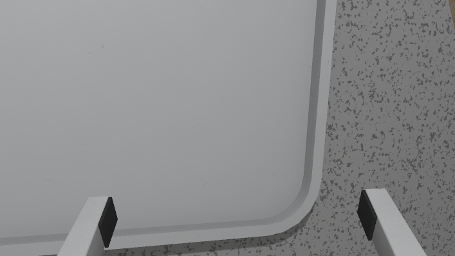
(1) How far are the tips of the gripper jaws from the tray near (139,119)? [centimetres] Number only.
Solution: 10.2
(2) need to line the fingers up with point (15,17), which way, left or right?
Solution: left
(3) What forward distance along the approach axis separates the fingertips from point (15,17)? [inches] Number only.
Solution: 3.6
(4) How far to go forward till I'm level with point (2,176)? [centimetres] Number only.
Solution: 5.3
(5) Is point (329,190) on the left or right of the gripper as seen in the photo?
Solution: right
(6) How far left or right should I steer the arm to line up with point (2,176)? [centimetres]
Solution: left: 12.5
